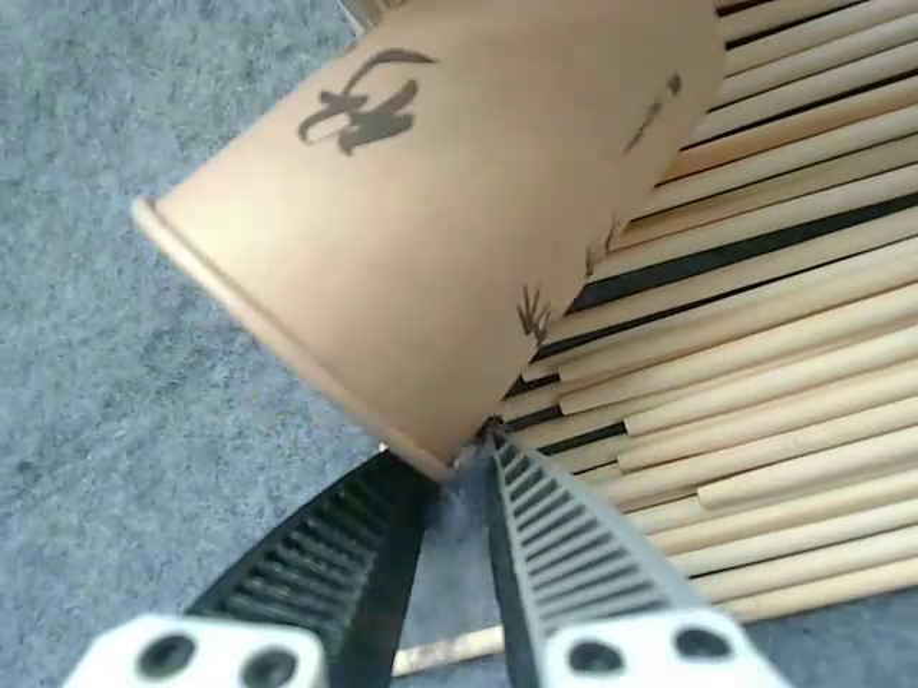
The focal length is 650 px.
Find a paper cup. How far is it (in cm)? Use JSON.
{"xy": [432, 215], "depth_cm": 9.5}
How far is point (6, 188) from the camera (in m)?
0.218
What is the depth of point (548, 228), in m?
0.104
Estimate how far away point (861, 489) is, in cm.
14.0
